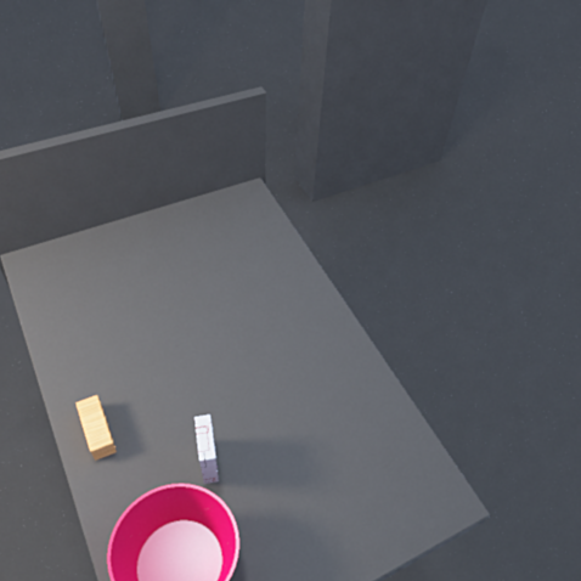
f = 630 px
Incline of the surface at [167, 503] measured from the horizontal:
73 deg
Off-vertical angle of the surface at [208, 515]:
18 deg
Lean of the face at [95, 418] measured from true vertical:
89 deg
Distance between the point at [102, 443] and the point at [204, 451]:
6.3 inches
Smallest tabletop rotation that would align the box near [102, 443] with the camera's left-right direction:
65 deg
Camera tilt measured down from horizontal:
52 deg
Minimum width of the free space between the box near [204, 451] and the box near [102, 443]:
4.6 inches
